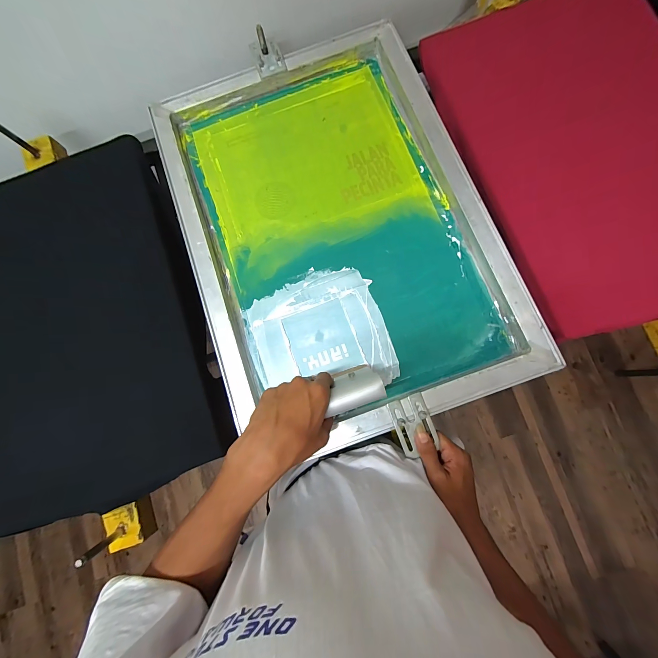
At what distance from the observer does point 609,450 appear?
1206 millimetres

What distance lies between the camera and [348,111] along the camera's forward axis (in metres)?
0.521

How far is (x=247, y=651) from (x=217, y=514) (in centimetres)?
11.1

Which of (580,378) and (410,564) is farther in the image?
(580,378)

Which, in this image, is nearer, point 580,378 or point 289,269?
point 289,269

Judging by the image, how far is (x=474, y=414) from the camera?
4.134ft

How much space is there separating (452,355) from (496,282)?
128mm

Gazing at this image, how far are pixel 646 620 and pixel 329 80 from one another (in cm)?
217.4

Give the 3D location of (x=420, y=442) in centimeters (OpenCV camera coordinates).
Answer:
(12.2, 15.1, 38.3)

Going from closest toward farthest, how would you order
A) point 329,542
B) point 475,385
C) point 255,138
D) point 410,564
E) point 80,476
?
point 410,564, point 329,542, point 475,385, point 255,138, point 80,476

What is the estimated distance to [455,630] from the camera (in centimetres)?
17.1

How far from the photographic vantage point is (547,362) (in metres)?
0.403

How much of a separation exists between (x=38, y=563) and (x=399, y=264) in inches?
77.90

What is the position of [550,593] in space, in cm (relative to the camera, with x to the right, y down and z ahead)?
(90.7, 108.0, 117.2)

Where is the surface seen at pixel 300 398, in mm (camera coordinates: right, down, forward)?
(-28, 70, 286)

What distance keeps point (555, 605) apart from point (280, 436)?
1.681 m

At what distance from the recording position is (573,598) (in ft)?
3.855

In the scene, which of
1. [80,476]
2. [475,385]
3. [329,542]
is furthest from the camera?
[80,476]

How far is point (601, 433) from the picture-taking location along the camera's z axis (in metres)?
1.218

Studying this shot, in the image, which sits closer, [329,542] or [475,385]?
[329,542]

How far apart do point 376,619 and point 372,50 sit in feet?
2.536

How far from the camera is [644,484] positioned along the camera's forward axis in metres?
1.212

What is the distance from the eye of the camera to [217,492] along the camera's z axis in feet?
0.836
